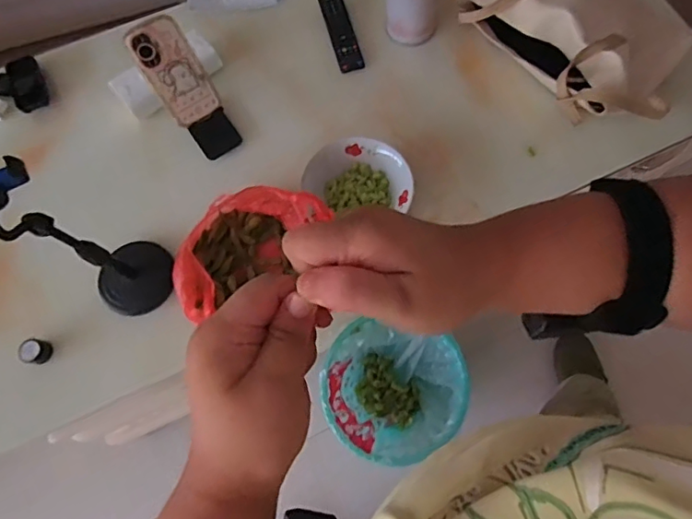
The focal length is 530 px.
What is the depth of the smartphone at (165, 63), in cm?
80.3
